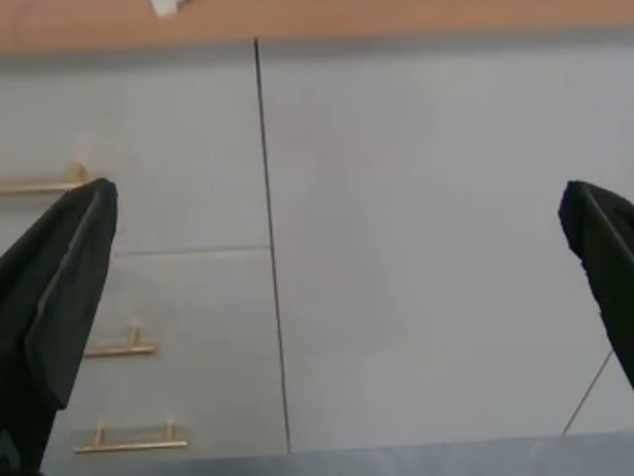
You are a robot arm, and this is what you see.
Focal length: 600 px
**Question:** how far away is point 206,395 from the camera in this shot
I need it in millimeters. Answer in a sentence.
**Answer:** The distance from the camera to point 206,395 is 752mm.

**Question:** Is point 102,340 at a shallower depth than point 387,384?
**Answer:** yes

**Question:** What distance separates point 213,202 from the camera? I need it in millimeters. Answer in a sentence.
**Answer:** The depth of point 213,202 is 511mm.

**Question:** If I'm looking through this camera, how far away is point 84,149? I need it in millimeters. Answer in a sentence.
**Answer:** The distance between the lens and point 84,149 is 459mm.

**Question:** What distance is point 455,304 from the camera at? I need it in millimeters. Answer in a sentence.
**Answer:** From the viewpoint of this photo, point 455,304 is 641mm away.

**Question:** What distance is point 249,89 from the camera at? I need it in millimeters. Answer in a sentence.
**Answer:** The camera is separated from point 249,89 by 428mm.

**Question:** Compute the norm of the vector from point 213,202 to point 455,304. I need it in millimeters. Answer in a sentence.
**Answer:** The estimated distance from point 455,304 to point 213,202 is 287mm.

